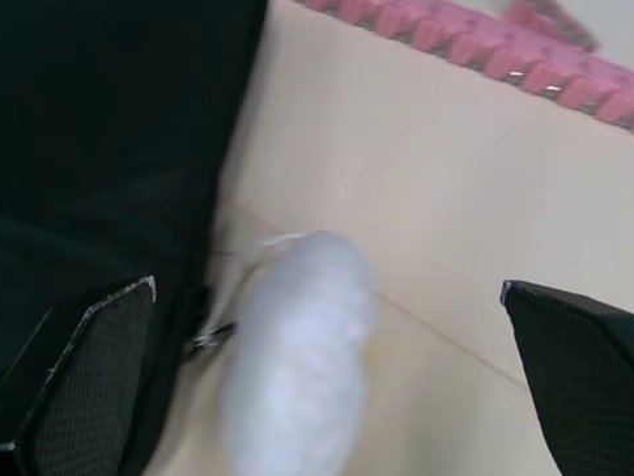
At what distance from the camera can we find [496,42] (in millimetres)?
331

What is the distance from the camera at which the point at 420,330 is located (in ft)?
0.713

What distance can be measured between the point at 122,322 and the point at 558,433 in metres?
0.074

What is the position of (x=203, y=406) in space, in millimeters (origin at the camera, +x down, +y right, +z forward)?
(61, -41, 181)

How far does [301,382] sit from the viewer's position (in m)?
0.149

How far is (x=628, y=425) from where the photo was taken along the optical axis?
2.73 inches

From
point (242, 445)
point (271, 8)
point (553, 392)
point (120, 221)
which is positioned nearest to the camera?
point (553, 392)

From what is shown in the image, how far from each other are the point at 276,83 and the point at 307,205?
8.4 cm

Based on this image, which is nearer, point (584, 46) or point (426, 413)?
point (426, 413)

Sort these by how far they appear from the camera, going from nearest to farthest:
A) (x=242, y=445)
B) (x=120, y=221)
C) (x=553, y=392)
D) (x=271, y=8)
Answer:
1. (x=553, y=392)
2. (x=242, y=445)
3. (x=120, y=221)
4. (x=271, y=8)

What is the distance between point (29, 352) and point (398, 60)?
29.7 cm

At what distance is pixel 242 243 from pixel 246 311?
0.057m

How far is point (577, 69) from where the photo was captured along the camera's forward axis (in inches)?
12.94

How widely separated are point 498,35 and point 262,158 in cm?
18.5

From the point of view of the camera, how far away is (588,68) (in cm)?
33.0

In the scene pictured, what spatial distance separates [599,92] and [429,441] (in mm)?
254

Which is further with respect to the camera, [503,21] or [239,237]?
[503,21]

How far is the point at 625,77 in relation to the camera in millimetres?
332

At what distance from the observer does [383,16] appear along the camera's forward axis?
1.083ft

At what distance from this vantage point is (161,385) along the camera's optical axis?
168 millimetres

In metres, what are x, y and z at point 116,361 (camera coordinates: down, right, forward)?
(0.020, -0.032, 0.080)

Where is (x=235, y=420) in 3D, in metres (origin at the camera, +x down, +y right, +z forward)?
(0.054, -0.024, 0.149)
